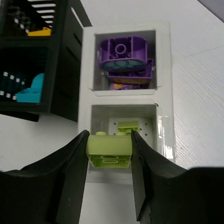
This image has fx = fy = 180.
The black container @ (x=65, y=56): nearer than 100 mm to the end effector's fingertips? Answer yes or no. No
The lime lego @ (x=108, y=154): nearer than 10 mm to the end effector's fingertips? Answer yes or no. No
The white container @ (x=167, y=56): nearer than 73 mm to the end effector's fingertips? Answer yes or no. No
